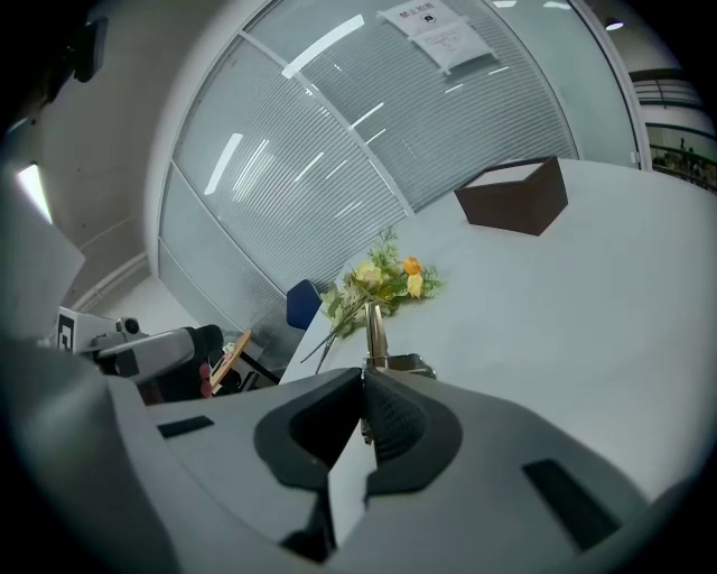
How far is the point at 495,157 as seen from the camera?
0.57 m

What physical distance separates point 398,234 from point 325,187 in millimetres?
469

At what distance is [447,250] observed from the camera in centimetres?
36.5

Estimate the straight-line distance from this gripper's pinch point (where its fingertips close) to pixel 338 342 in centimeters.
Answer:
27.8

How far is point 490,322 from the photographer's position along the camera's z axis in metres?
0.18

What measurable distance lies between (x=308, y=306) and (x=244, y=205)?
799mm

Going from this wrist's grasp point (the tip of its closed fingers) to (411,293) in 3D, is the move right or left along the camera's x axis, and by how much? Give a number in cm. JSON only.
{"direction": "right", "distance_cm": 9.1}

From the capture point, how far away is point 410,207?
2.582ft

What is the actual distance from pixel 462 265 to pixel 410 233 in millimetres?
351

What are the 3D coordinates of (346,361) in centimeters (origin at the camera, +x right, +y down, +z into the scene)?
(-2.7, 14.3, 30.3)

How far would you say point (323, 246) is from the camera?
1.00 metres

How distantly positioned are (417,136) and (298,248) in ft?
2.96

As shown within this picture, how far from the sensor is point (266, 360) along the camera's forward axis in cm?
213.7

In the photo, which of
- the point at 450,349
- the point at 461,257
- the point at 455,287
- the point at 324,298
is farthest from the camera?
the point at 324,298

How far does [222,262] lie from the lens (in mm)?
1251

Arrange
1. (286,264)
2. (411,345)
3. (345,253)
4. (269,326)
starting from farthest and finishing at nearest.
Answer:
(269,326), (286,264), (345,253), (411,345)

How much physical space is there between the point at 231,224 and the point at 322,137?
0.88 meters

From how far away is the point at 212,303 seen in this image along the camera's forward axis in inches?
65.32

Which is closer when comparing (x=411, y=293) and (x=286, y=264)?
(x=411, y=293)

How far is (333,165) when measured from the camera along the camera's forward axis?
74.4 cm

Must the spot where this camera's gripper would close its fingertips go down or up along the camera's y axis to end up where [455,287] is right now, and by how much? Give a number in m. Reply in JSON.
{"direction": "up", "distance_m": 0.050}

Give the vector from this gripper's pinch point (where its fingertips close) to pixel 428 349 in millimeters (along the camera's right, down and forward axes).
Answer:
(99, 34, 110)

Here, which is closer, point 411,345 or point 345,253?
point 411,345

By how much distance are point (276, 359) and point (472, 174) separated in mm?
2640

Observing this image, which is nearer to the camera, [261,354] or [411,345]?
[411,345]

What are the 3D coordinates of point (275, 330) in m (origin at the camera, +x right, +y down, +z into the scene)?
(-0.892, 0.461, 1.621)

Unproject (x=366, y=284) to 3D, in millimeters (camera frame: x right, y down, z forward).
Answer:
(10, -2, 308)
